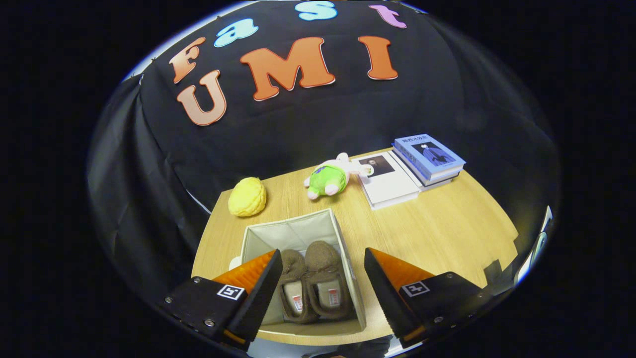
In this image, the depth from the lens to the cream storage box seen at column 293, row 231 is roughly 33 cm.
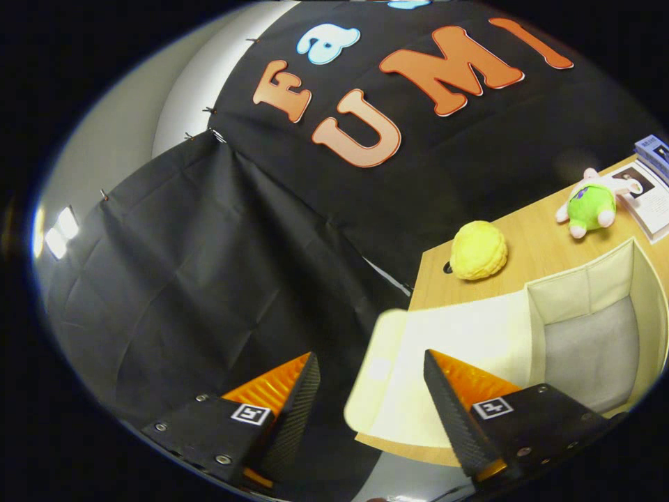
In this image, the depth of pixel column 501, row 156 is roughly 50 cm.
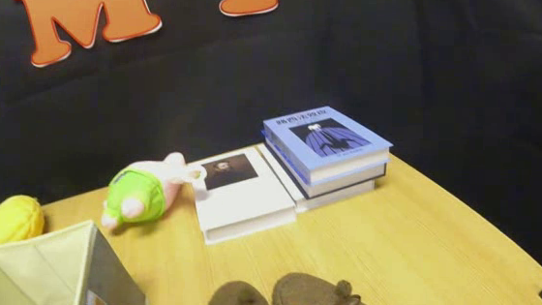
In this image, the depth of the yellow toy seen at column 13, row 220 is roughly 46 cm.
